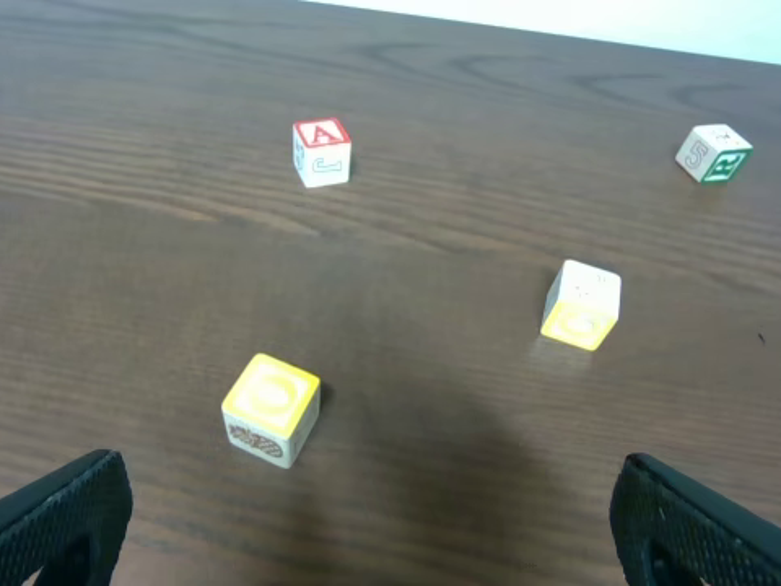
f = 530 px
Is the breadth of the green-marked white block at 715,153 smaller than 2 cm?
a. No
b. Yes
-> a.
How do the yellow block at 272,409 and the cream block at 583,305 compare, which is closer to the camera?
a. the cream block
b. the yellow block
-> b.
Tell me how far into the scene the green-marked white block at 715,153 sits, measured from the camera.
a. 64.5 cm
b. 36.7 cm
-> b.
